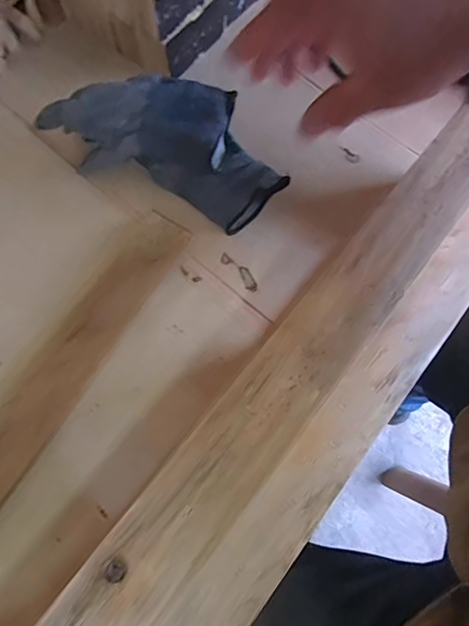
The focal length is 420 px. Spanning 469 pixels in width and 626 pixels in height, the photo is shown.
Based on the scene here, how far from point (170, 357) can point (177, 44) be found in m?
0.376

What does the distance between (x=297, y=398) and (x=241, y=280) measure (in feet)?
0.624

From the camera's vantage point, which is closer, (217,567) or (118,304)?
(217,567)

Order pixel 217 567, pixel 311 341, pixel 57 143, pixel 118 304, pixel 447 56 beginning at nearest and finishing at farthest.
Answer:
pixel 447 56
pixel 311 341
pixel 217 567
pixel 118 304
pixel 57 143

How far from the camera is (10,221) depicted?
1.544 feet

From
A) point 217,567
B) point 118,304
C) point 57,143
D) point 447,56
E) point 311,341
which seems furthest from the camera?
point 57,143

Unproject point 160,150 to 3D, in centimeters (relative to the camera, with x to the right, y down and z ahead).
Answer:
(-7.9, -17.3, 45.0)

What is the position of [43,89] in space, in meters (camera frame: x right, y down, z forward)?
(-0.241, -0.283, 0.535)

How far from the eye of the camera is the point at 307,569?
17.49 inches

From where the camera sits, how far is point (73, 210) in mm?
477

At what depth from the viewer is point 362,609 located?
42.7cm

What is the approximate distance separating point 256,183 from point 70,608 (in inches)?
15.89

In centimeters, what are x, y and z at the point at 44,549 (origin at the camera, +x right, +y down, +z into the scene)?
(-16.6, 20.7, 37.1)

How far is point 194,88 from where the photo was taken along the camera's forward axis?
44.9 cm

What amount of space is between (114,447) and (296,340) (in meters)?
0.210

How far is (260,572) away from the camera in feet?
1.169

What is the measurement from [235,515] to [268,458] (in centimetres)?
4.2

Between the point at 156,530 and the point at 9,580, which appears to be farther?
the point at 9,580

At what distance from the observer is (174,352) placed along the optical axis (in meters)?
0.434

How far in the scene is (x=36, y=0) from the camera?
53.0 cm

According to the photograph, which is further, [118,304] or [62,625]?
[118,304]

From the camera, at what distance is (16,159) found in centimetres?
49.6

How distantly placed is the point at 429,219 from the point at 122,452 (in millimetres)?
347
